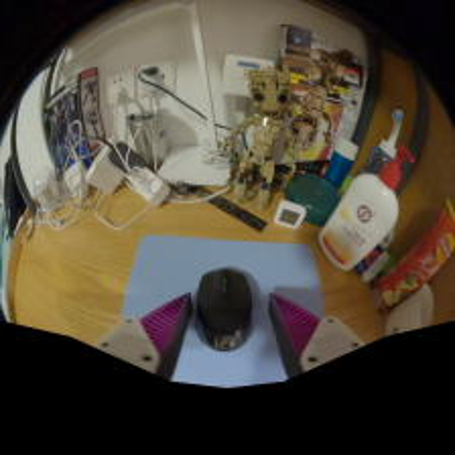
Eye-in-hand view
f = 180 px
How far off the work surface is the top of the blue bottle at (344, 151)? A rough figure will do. 0.13 m
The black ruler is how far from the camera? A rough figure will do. 0.30 m
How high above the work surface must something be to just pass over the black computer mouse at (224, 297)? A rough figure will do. 0.04 m
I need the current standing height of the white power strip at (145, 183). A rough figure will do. 0.04 m
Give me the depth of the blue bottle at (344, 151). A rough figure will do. 0.27 m
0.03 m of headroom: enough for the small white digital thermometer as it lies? Nope
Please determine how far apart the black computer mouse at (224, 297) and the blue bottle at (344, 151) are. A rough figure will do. 0.33 m
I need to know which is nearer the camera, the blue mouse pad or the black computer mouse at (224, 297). The black computer mouse
